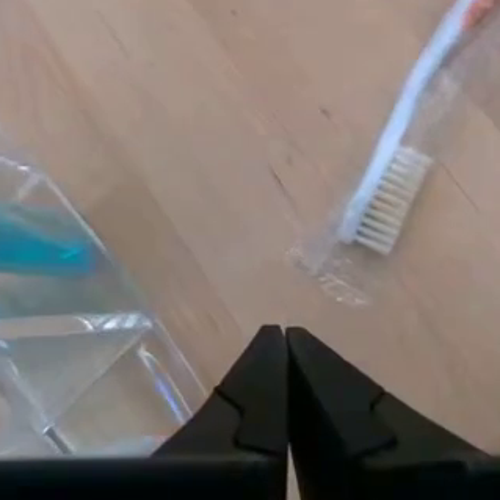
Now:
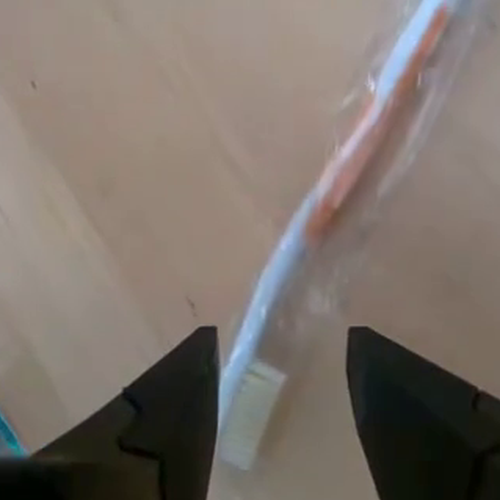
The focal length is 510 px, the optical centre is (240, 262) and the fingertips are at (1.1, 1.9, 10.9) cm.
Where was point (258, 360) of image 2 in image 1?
[403, 146]
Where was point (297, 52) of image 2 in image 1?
out of view
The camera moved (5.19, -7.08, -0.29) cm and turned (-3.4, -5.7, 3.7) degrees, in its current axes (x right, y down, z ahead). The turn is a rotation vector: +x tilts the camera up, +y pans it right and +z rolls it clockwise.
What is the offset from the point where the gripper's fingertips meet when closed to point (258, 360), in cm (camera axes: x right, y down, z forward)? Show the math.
Same point in image 1: (403, 146)
Lens distortion: small
With the camera's turn undone = (403, 146) rotated by (3.4, 5.7, -3.7) degrees = (455, 96)
Shift in y = 96 - 360 = -264 px
Pixels from centre = 96 - 262 = -166 px
Depth = (focal length * move down - pixels from centre * move ahead) / shift = (510 * (-7.08) - (-166) * (-0.29)) / (-264) = (-3610.8 - 48.14) / (-264) = -3658.94 / (-264) = 13.9 cm
Right of the camera = (x - centre x) * depth / focal length = (258 - 240) * 13.9 / 510 = 0.5 cm
Down from the camera = (y - centre y) * depth / focal length = (360 - 262) * 13.9 / 510 = 2.7 cm
Offset = (right, down, depth) - fingertips = (0.5, 2.7, 13.9) - (1.1, 1.9, 10.9) = (-0.6, 0.8, 3.0) cm
Is that point where the fingertips would close? no
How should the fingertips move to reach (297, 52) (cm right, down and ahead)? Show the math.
Same point in image 1: out of view, so can't triangulate
Estimated depth ≈ 13.2 cm
Right of the camera = (x - centre x) * depth / focal length = (297 - 240) * 13.2 / 510 = 1.5 cm
Down from the camera = (y - centre y) * depth / focal length = (52 - 262) * 13.2 / 510 = -5.4 cm
Offset = (right, down, depth) - fingertips = (1.5, -5.4, 13.2) - (1.1, 1.9, 10.9) = (0.4, -7.3, 2.3) cm
Is that point where the fingertips would close? no
